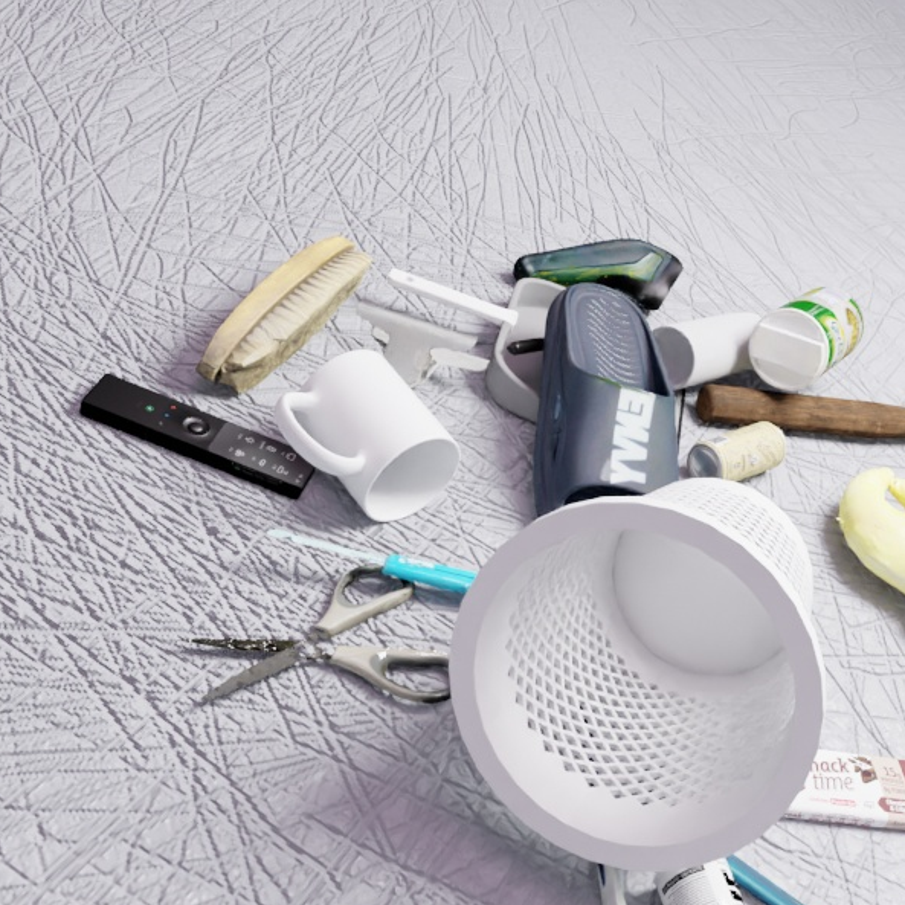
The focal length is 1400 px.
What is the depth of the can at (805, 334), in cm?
117.5
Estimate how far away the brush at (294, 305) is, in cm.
101.0
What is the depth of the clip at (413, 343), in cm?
104.0
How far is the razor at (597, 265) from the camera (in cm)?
121.6
